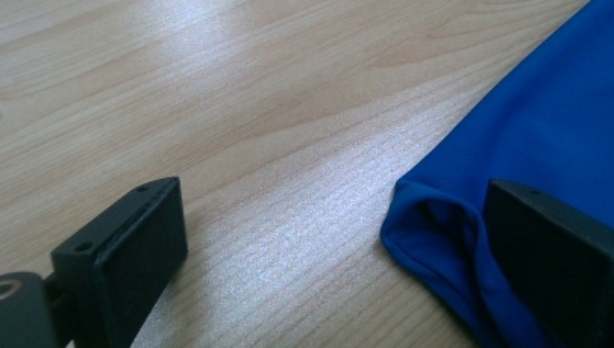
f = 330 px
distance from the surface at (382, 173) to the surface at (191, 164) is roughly 2.6 in
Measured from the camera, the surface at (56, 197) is 4.1 in away.
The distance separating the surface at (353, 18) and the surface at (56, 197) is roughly 5.3 in.
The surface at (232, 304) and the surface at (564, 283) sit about 3.0 in from each other.
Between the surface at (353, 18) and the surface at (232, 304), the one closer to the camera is the surface at (232, 304).
